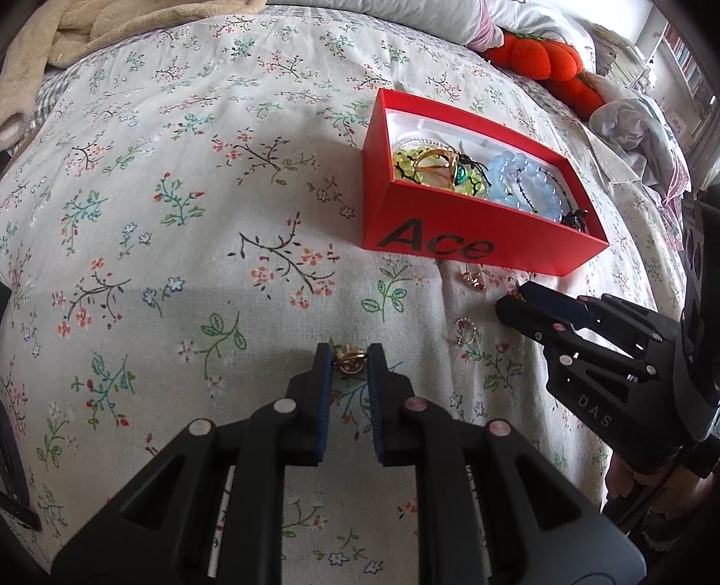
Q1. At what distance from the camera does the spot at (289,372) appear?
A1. 4.7 inches

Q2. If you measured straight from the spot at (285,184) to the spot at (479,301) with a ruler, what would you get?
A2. 5.5 inches

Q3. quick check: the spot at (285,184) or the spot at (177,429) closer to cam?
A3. The spot at (177,429)

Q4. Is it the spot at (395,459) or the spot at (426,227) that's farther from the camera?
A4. The spot at (426,227)

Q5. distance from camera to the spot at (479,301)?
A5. 6.2 inches

